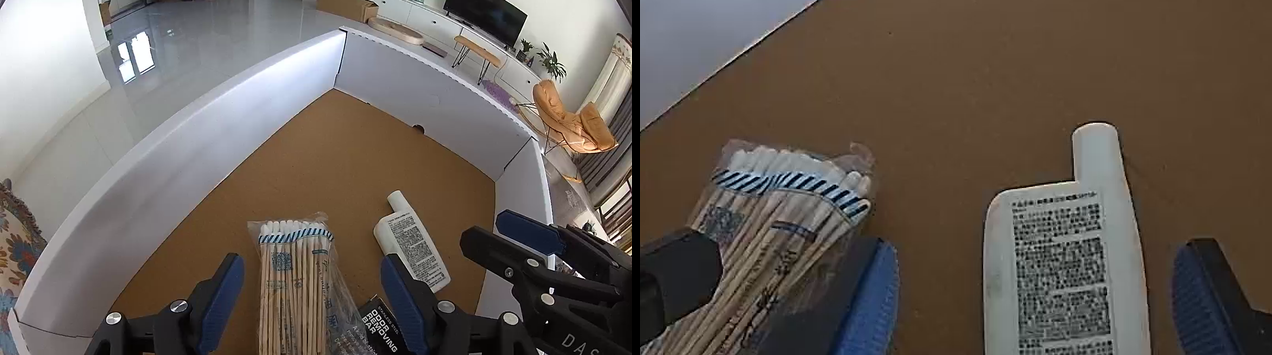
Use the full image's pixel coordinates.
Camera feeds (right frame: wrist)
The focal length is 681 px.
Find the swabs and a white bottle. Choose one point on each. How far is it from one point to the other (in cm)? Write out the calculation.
Swabs: at (775, 241), depth: about 19.7 cm
White bottle: at (1069, 307), depth: about 18.4 cm
Offset across the image: about 9.1 cm
Depth offset = 19.7 - 18.4 = 1.3 cm
Distance = sqrt(offset across the image^2 + depth offset^2) = sqrt(9.1^2 + 1.3^2) = 9.2 cm
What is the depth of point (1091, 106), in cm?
24.0
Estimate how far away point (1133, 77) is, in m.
0.243
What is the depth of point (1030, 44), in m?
0.261
